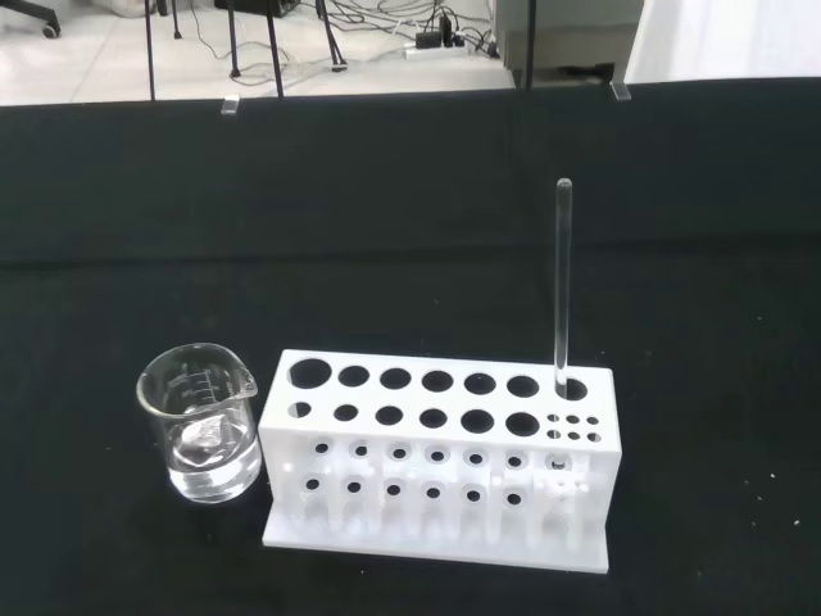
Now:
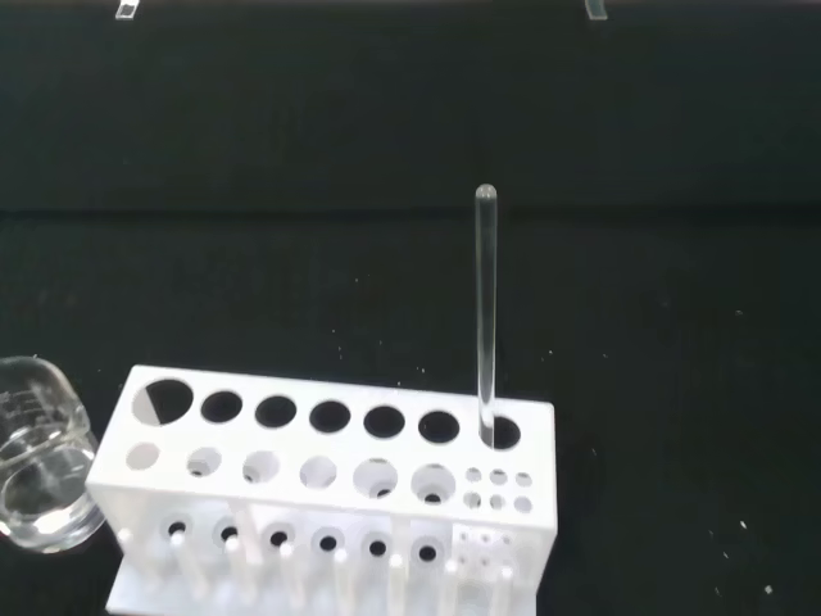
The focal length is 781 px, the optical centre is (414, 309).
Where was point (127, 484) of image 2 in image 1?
[291, 427]
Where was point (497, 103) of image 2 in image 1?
[541, 166]
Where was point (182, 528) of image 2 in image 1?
[317, 482]
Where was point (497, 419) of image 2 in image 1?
[568, 379]
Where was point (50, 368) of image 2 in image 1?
[227, 351]
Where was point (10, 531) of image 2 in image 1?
[184, 481]
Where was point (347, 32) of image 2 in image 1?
[411, 117]
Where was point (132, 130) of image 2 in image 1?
[243, 196]
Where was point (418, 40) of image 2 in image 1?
[471, 120]
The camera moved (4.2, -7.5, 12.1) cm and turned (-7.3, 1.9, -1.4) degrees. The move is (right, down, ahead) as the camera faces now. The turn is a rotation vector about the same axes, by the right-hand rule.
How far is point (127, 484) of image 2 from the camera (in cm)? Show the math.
Same point in image 1: (291, 427)
Lens distortion: small
Corrected for the turn = (291, 427) rotated by (7.3, -1.9, 1.4) degrees = (264, 324)
Disparity in y = 324 - 484 = -160 px
Pixels from centre = 324 - 309 = 15 px
Depth = (focal length * move down - pixels from centre * move ahead) / disparity = (781 * (-7.5) - 15 * 12.1) / (-160) = (-5857.5 - 181.5) / (-160) = -6039 / (-160) = 37.7 cm
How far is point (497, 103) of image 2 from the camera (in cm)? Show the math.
Same point in image 1: (541, 166)
Lens distortion: small
Corrected for the turn = (541, 166) rotated by (7.3, -1.9, 1.4) degrees = (523, 64)
Disparity in y = 64 - 103 = -39 px
Pixels from centre = 64 - 309 = -245 px
Depth = (focal length * move down - pixels from centre * move ahead) / disparity = (781 * (-7.5) - (-245) * 12.1) / (-39) = (-5857.5 - (-2964.5)) / (-39) = -2893 / (-39) = 74.2 cm
